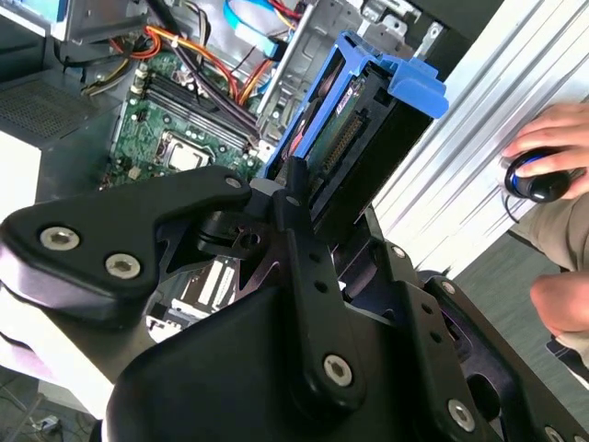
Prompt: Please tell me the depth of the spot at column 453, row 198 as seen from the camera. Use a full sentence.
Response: The picture puts the spot at column 453, row 198 at a depth of 19.1 in.

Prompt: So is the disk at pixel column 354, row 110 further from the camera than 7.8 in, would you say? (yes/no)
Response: No.

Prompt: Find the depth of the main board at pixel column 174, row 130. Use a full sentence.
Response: From where the picture was taken, the main board at pixel column 174, row 130 is about 17.7 in away.

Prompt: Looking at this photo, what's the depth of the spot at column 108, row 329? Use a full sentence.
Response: The distance from the camera to the spot at column 108, row 329 is 2.7 in.

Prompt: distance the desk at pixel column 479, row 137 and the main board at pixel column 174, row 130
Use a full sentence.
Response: Going straight from the desk at pixel column 479, row 137 to the main board at pixel column 174, row 130 covers 14.7 in.

